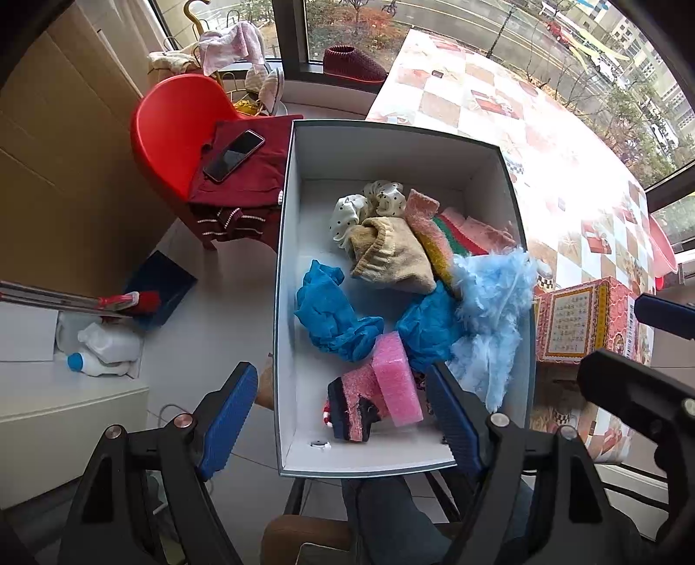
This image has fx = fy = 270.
the phone near [235, 154] z-depth: 55.1 centimetres.
the pink sponge near [389, 361] breadth: 2.6 centimetres.
proximity winner the white box near [334, 157] vs the pink sponge near [389, 361]: The pink sponge.
